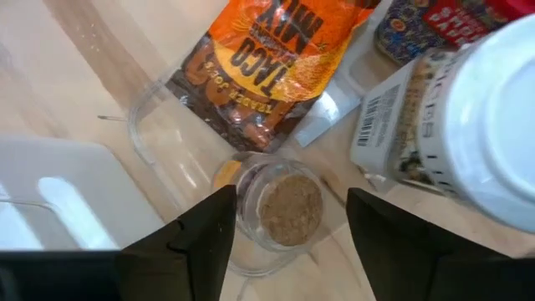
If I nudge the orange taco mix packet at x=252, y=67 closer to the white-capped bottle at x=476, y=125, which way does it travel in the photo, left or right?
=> right
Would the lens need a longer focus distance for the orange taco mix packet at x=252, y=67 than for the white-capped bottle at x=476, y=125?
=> yes
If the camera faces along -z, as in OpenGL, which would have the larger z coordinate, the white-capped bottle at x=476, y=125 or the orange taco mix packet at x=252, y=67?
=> the white-capped bottle
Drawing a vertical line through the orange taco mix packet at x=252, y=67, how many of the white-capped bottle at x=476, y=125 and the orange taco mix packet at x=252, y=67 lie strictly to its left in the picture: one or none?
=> none
